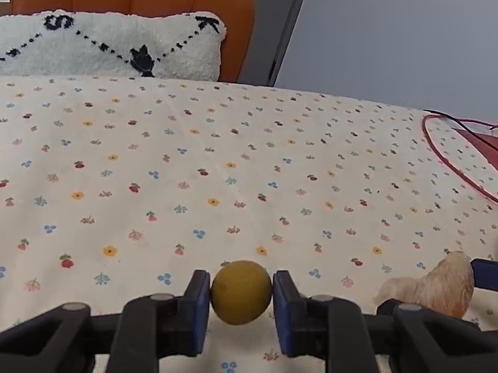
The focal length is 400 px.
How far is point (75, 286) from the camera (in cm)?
18.2
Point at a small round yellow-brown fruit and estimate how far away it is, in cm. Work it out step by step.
Position in the image: (241, 291)
Opposite edges: (241, 260), (241, 324)
Size in the image = 324 − 260 = 64 px
Physical size ≈ 2.5 cm
Distance from the camera = focal length × physical size ÷ size in the image = 400 × 2.5 ÷ 64 = 15.6 cm
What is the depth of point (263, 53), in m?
1.919
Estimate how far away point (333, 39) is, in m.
1.568
